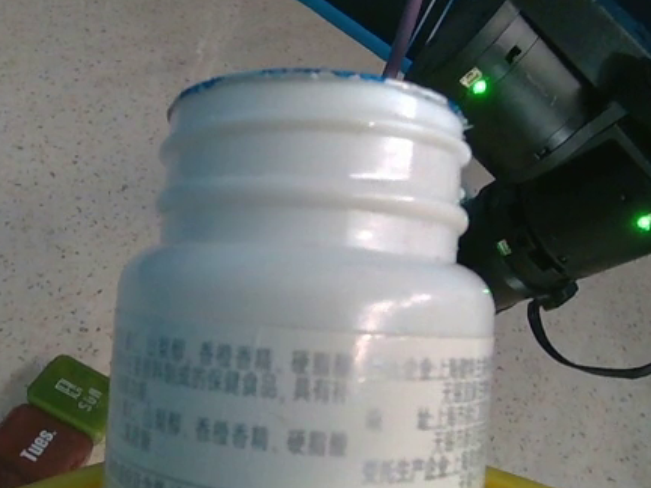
**Question:** Distance from camera to the point at <95, 252>: does it exceed 70 centimetres?
**Answer:** No.

**Question:** Depth reading at the point at <580, 234>?
**Answer:** 24.7 centimetres.

**Question:** Tell me how far into the scene the point at <338, 61> sits, measured from the camera.
**Answer:** 64.4 centimetres.

**Question:** Farther one, the point at <118, 70> or the point at <534, 24>?
**Answer:** The point at <118, 70>.

**Question:** What's the distance from my viewpoint to the point at <106, 402>?
**Answer:** 25.8 centimetres.

**Question:** Estimate the camera's range to the point at <112, 298>.
**Answer:** 32.8 centimetres.

